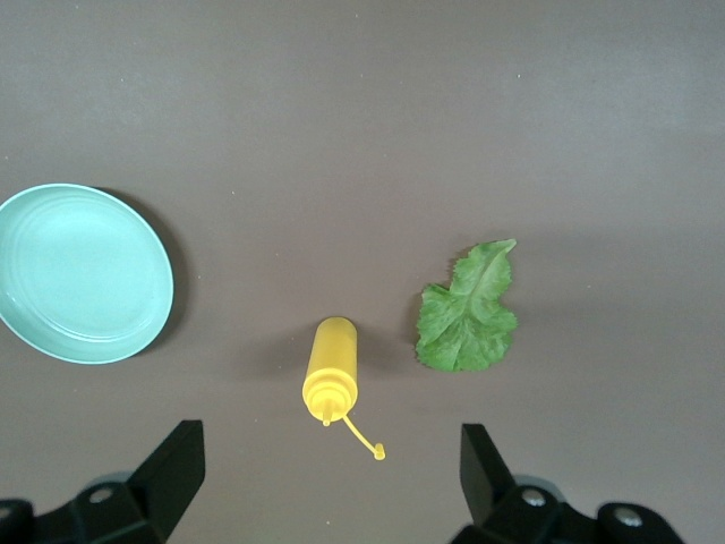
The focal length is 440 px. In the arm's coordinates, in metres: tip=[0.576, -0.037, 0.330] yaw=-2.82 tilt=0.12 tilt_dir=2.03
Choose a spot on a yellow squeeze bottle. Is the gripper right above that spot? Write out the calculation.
Yellow squeeze bottle: at (331, 382)
Where the gripper would land: (347, 257)
Offset right in the image ~ -0.013 m
Offset up in the image ~ -0.078 m
Image right, in the arm's axes = (cos(yaw), sin(yaw)) = (cos(-2.82), sin(-2.82)) = (-0.949, -0.316)
Image up, in the arm's axes = (-sin(yaw), cos(yaw)) = (0.316, -0.949)
Move = offset right * image right + offset up * image up = -0.013 * (-0.949, -0.316) + (-0.078) * (0.316, -0.949) = (-0.012, 0.078) m
Target = tip + move = (0.576, -0.037) + (-0.012, 0.078) = (0.564, 0.041) m
Distance to move = sqrt((-0.012)**2 + 0.078**2) = 0.079 m
Lined up (within 0.02 m)? 0.079 >= 0.02, so no
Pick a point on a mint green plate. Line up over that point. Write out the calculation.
Mint green plate: at (86, 280)
Where the gripper would land: (347, 257)
Offset right in the image ~ -0.288 m
Offset up in the image ~ -0.021 m
Image right, in the arm's axes = (cos(yaw), sin(yaw)) = (cos(-2.82), sin(-2.82)) = (-0.949, -0.316)
Image up, in the arm's axes = (-sin(yaw), cos(yaw)) = (0.316, -0.949)
Move = offset right * image right + offset up * image up = -0.288 * (-0.949, -0.316) + (-0.021) * (0.316, -0.949) = (0.267, 0.111) m
Target = tip + move = (0.576, -0.037) + (0.267, 0.111) = (0.843, 0.074) m
Distance to move = sqrt(0.267**2 + 0.111**2) = 0.289 m
Lined up already (within 0.02 m)? 0.289 >= 0.02, so no
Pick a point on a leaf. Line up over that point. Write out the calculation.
Leaf: at (465, 325)
Where the gripper would land: (347, 257)
Offset right in the image ~ 0.133 m
Offset up in the image ~ -0.080 m
Image right, in the arm's axes = (cos(yaw), sin(yaw)) = (cos(-2.82), sin(-2.82)) = (-0.949, -0.316)
Image up, in the arm's axes = (-sin(yaw), cos(yaw)) = (0.316, -0.949)
Move = offset right * image right + offset up * image up = 0.133 * (-0.949, -0.316) + (-0.080) * (0.316, -0.949) = (-0.151, 0.034) m
Target = tip + move = (0.576, -0.037) + (-0.151, 0.034) = (0.425, -0.003) m
Distance to move = sqrt((-0.151)**2 + 0.034**2) = 0.155 m
Lined up already (within 0.02 m)? 0.155 >= 0.02, so no
